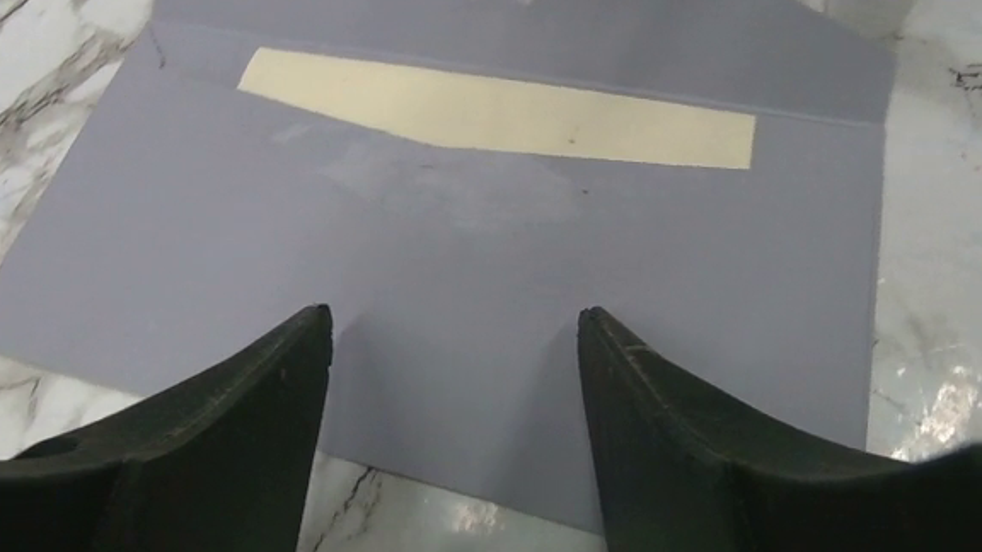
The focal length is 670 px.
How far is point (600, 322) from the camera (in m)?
0.130
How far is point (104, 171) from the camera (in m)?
0.193
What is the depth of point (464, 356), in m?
0.155
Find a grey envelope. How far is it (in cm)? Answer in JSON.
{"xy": [208, 208], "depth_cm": 18.2}
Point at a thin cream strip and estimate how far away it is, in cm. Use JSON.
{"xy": [442, 109], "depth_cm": 18.5}
